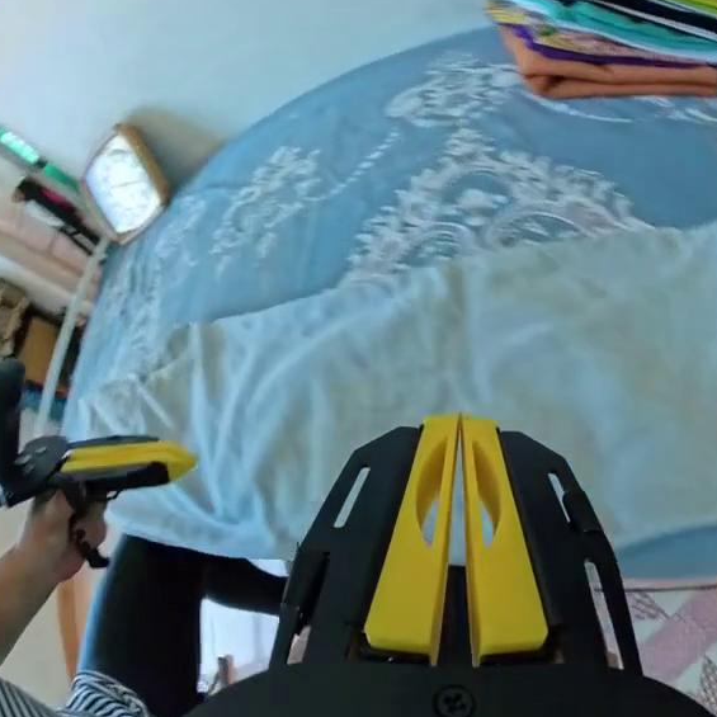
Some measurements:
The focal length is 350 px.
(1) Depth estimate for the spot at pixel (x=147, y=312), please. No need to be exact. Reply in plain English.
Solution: I'd estimate 43 in.
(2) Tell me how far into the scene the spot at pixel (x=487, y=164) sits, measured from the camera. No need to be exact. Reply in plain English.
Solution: About 21 in.
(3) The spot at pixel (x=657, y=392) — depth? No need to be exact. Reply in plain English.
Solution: Its depth is about 10 in.
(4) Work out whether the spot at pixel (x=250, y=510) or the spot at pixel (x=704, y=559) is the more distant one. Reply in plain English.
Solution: The spot at pixel (x=250, y=510) is the farther one.
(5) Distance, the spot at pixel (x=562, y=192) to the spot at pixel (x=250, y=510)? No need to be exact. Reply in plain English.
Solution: About 24 in, straight-line.
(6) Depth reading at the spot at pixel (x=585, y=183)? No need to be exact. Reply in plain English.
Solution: Roughly 16 in.
